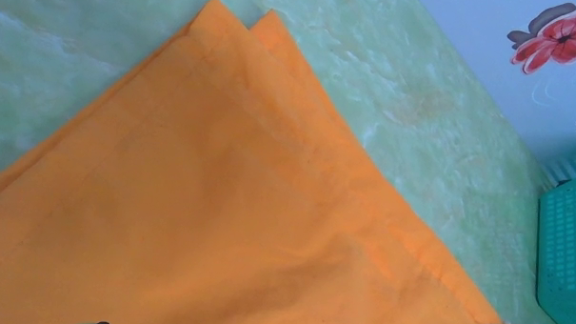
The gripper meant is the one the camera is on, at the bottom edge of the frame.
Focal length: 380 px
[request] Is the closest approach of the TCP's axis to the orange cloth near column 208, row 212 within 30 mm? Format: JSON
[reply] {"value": false}
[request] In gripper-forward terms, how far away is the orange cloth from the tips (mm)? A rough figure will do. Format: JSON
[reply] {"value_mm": 129}
